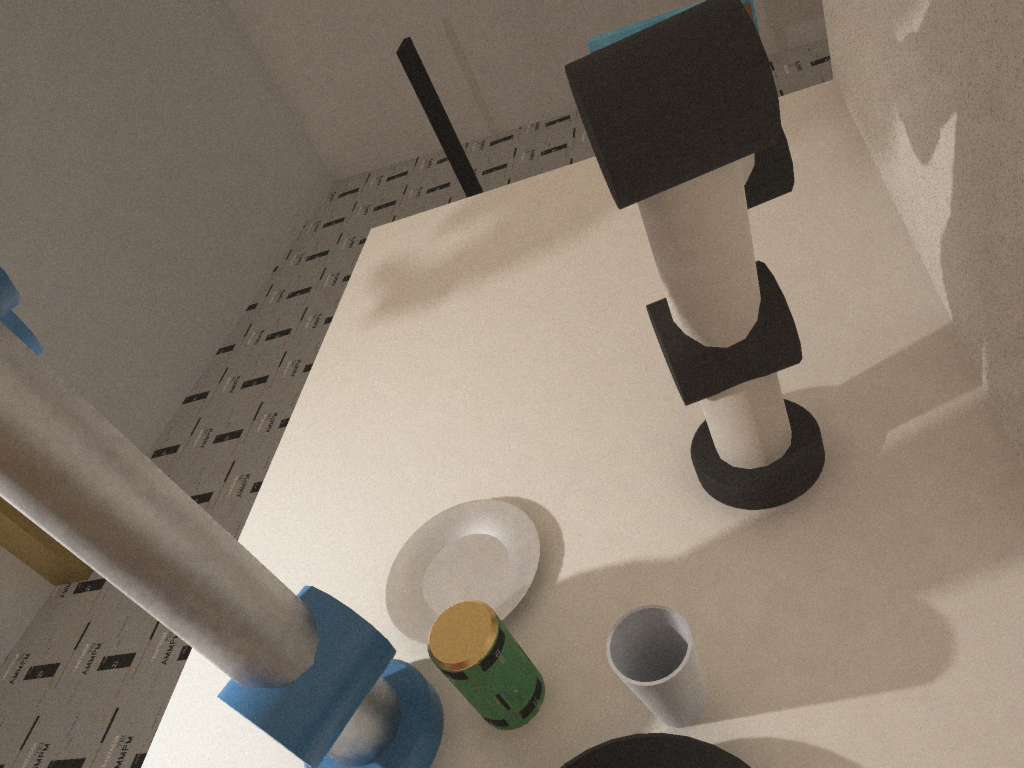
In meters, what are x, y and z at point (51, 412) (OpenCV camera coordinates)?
(-0.298, 0.018, 0.512)

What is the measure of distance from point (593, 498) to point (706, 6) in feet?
1.774

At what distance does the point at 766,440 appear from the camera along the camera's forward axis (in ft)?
2.504

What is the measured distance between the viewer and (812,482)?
781 mm

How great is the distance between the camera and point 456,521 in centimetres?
92.8

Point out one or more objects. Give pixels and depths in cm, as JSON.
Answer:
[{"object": "can", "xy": [486, 664], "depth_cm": 65.8}]

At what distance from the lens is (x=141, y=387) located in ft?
10.413

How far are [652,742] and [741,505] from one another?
0.260 meters

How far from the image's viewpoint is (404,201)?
13.001 feet

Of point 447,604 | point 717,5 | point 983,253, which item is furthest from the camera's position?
point 447,604

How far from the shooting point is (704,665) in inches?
27.51

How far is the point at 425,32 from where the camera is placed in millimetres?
3826

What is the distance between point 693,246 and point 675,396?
1.312ft

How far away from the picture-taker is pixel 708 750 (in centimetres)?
60.5

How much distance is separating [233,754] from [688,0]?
352.3 centimetres

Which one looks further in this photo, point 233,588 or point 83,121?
point 83,121

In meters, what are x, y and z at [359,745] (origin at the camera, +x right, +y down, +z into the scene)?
(-0.135, 0.320, 0.701)

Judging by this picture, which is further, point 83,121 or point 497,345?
point 83,121
